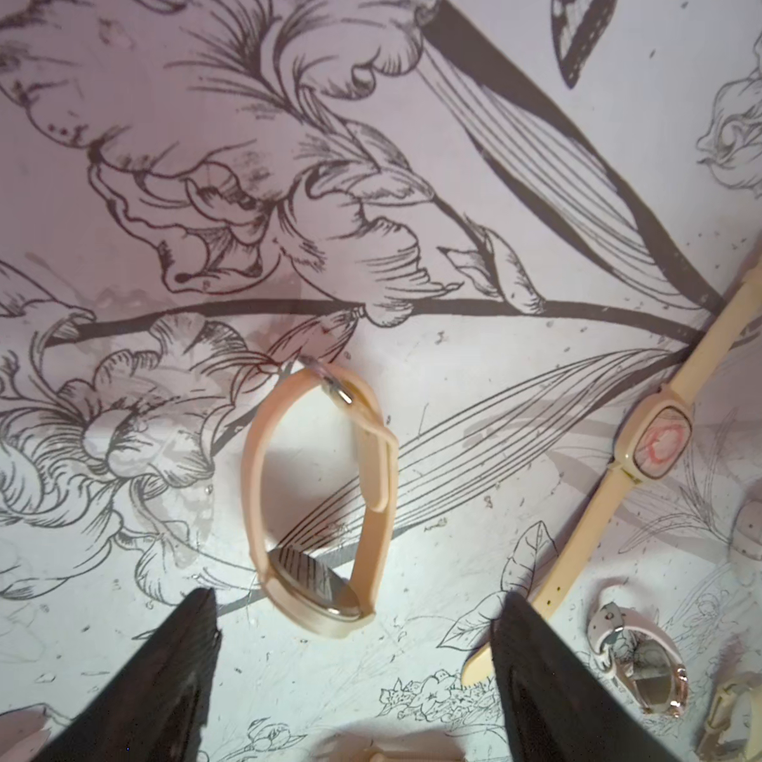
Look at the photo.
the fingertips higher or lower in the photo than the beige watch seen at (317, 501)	lower
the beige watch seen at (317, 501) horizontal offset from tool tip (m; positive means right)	-0.014
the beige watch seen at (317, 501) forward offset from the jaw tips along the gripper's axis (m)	0.048
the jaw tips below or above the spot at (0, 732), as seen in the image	above
